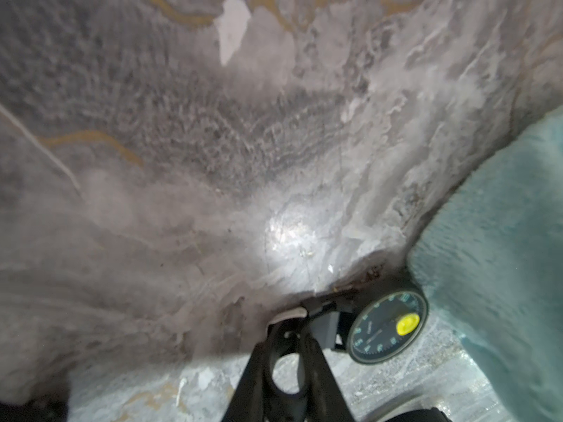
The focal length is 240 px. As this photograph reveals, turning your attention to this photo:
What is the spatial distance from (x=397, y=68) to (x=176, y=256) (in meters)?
0.085

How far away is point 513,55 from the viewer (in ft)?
0.273

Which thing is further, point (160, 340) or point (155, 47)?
point (160, 340)

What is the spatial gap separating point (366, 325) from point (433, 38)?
9.6cm

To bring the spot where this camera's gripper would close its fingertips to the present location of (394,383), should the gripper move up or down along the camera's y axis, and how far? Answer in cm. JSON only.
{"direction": "down", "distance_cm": 5.2}

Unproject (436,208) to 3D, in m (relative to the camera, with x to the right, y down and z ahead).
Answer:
(0.067, -0.001, 0.100)

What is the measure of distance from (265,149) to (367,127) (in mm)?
34

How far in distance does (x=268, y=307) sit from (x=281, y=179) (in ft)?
0.156

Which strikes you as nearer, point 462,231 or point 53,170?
point 53,170

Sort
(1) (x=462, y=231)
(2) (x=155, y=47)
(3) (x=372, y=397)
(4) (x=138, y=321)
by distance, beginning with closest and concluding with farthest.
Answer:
(2) (x=155, y=47), (4) (x=138, y=321), (1) (x=462, y=231), (3) (x=372, y=397)

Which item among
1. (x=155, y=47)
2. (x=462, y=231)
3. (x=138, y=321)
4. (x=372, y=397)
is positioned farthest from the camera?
(x=372, y=397)

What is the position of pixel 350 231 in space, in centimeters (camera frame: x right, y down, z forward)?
(2.7, 0.7, 8.9)

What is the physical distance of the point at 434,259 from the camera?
99 millimetres

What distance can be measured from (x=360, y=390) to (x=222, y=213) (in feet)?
0.444

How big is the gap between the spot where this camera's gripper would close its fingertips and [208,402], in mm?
41

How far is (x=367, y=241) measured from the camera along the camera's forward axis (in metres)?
0.094

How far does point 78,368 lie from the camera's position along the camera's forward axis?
0.246 ft

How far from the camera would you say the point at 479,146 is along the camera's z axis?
0.094 m

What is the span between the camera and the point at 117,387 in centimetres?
8.2

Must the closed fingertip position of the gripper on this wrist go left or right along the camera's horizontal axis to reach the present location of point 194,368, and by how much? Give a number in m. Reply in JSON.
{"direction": "left", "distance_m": 0.035}

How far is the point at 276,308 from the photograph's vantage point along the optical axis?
92 mm

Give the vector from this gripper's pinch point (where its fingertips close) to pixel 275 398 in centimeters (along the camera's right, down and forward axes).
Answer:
(-0.4, 0.2, -2.2)

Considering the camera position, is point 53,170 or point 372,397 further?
point 372,397

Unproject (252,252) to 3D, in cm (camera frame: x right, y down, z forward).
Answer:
(-1.0, 1.3, 7.9)

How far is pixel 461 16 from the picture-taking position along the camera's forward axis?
2.82 inches

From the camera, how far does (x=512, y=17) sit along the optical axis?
0.077m
